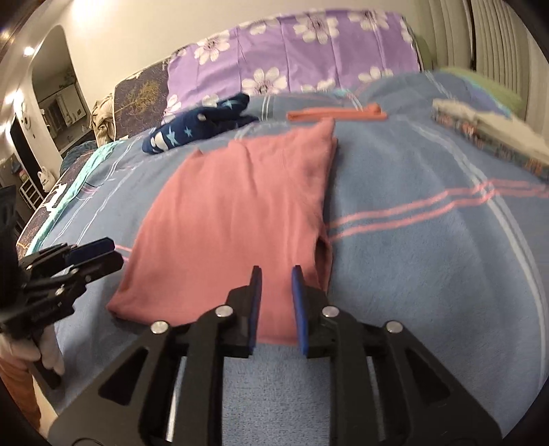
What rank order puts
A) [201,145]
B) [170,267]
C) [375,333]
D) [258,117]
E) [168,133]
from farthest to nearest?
[258,117], [168,133], [201,145], [170,267], [375,333]

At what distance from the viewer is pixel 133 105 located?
1.02m

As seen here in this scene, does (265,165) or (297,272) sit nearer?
(297,272)

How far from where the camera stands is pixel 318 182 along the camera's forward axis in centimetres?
18.3

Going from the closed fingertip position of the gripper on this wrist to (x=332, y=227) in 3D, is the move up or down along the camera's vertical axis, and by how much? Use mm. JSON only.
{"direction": "up", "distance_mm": 28}

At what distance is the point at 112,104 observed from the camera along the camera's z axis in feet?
3.31

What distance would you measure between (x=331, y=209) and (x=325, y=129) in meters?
0.10

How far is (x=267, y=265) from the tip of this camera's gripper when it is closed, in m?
0.02

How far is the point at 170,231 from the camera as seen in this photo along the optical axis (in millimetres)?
184

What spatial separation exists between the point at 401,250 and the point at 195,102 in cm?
117.2

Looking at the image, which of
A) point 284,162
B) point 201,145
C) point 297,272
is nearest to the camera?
point 297,272

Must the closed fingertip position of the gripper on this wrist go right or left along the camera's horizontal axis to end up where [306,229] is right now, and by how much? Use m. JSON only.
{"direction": "right", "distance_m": 0.022}

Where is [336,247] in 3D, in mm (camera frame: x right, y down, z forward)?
(48, 24, 159)

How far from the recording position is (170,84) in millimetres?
971

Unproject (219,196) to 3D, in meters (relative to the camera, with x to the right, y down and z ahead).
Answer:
(-0.056, -0.021, 0.206)

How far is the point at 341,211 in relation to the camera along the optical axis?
0.594 ft

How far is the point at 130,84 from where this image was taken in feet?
3.20

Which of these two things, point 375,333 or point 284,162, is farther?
point 284,162

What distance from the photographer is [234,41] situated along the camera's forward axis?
840 mm

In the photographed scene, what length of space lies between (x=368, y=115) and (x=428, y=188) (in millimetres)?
219

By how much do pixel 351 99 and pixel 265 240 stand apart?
26.63 inches

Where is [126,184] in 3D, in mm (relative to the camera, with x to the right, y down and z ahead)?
(-334, -74, 383)

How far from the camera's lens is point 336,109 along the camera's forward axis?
37.4cm

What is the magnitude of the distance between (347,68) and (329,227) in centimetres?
102.2

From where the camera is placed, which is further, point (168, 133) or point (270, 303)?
point (168, 133)

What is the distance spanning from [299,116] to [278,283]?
346mm

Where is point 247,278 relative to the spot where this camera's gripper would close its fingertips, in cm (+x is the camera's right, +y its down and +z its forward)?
(-2.1, 0.7, 1.7)
